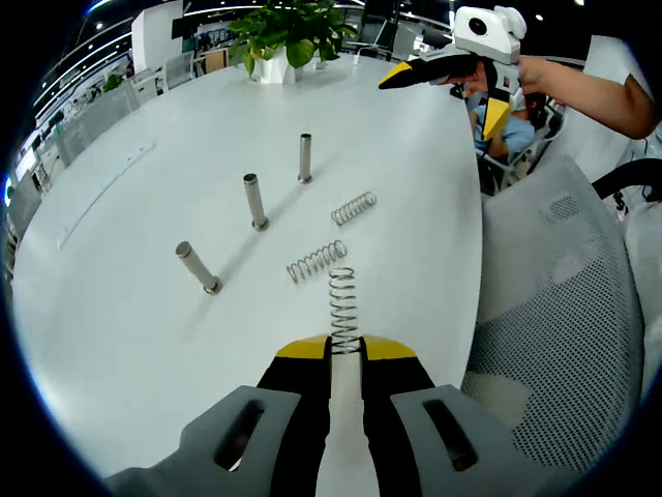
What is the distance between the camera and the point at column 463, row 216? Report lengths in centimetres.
Seen from the camera, the point at column 463, row 216 lies at a depth of 25.4 cm.
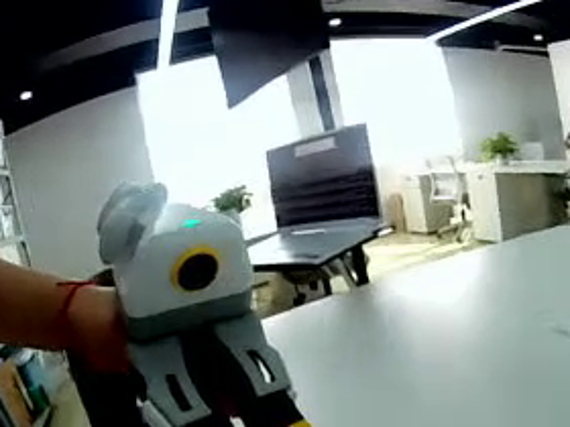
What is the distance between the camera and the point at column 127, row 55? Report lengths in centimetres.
Seen from the camera, the point at column 127, row 55 lies at a depth of 392.5 cm.
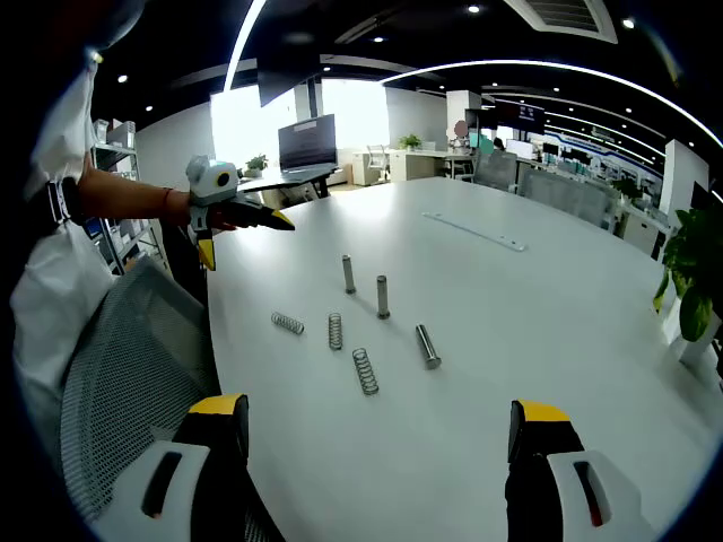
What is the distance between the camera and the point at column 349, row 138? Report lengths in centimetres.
Seen from the camera, the point at column 349, row 138 lies at a depth of 402.8 cm.
